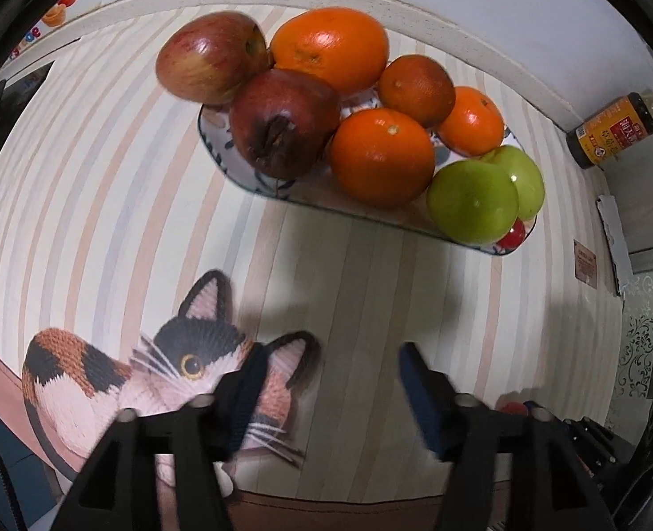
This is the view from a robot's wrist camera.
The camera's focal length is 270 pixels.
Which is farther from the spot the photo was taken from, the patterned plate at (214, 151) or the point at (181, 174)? point at (181, 174)
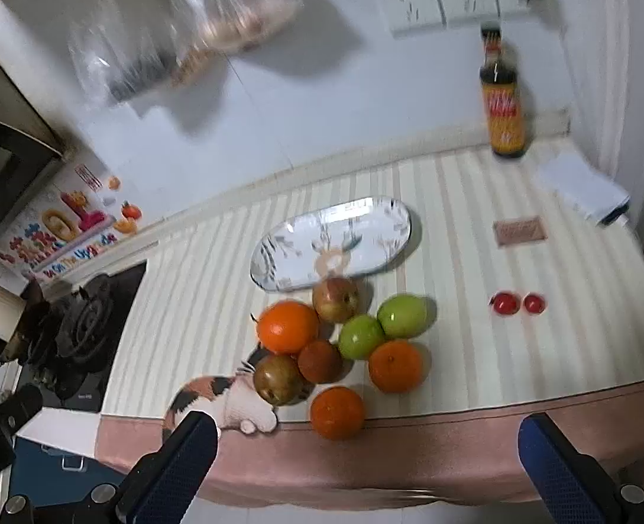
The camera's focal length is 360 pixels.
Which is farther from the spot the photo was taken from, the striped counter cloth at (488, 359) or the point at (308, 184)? point at (308, 184)
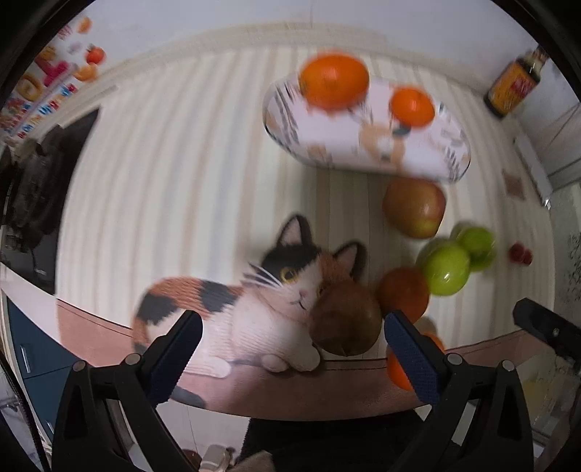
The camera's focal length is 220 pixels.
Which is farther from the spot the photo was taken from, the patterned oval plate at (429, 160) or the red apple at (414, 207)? patterned oval plate
